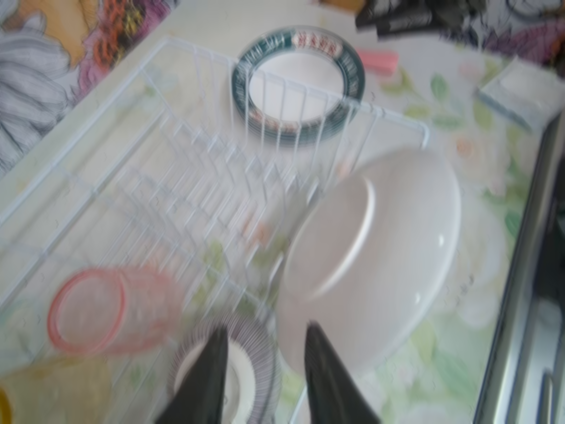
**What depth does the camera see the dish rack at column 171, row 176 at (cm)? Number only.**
35.3

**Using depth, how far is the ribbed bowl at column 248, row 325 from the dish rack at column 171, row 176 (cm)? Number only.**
23.7

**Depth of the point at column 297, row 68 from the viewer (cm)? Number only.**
39.0

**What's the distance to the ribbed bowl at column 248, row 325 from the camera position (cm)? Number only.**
23.6

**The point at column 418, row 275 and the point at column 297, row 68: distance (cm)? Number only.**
36.8

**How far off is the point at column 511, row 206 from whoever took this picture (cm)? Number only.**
32.3

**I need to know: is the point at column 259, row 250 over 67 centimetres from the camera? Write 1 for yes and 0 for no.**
0

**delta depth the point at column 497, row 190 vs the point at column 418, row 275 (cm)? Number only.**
20.3

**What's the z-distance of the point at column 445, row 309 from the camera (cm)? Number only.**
28.4

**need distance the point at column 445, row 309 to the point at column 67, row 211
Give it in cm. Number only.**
52.0

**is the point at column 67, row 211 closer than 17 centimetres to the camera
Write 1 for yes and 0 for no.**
0

